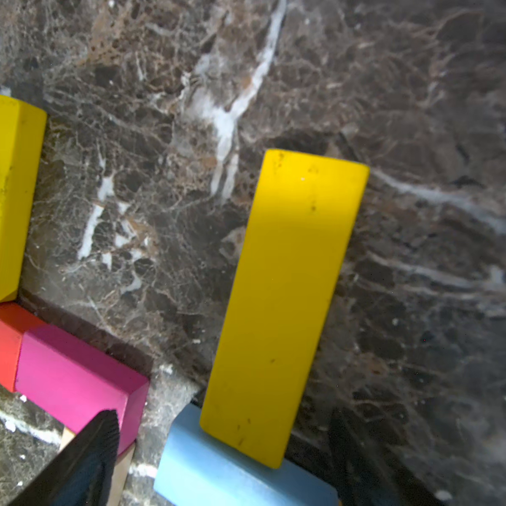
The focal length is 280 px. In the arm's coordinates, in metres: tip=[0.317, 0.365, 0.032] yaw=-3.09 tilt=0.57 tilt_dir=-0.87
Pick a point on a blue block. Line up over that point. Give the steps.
Blue block: at (205, 473)
Going straight down, the gripper lands at: (222, 420)
Offset right in the picture: about -0.007 m
Offset up in the picture: about -0.019 m
Picture right, in the arm's axes = (cos(yaw), sin(yaw)) = (cos(-3.09), sin(-3.09)) = (-0.999, -0.052)
Picture up, in the arm's axes = (-sin(yaw), cos(yaw)) = (0.052, -0.999)
Move = offset right * picture right + offset up * picture up = -0.007 * (-0.999, -0.052) + (-0.019) * (0.052, -0.999) = (0.006, 0.019) m
New position = tip + move = (0.317, 0.365) + (0.006, 0.019) = (0.323, 0.384) m
Length of the move = sqrt(0.006^2 + 0.019^2) = 0.01992 m
Lined up to begin with (within 0.02 m)? 0.01992 < 0.02, so yes
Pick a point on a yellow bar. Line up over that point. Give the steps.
Yellow bar: at (309, 192)
Going straight down, the gripper lands at: (222, 420)
Offset right in the picture: about 0.028 m
Offset up in the picture: about 0.069 m
Picture right, in the arm's axes = (cos(yaw), sin(yaw)) = (cos(-3.09), sin(-3.09)) = (-0.999, -0.052)
Picture up, in the arm's axes = (-sin(yaw), cos(yaw)) = (0.052, -0.999)
Move = offset right * picture right + offset up * picture up = 0.028 * (-0.999, -0.052) + 0.069 * (0.052, -0.999) = (-0.024, -0.070) m
New position = tip + move = (0.317, 0.365) + (-0.024, -0.070) = (0.293, 0.295) m
Length of the move = sqrt((-0.024)^2 + (-0.070)^2) = 0.074 m
Lined up to begin with (within 0.02 m)? 0.074 >= 0.02, so no
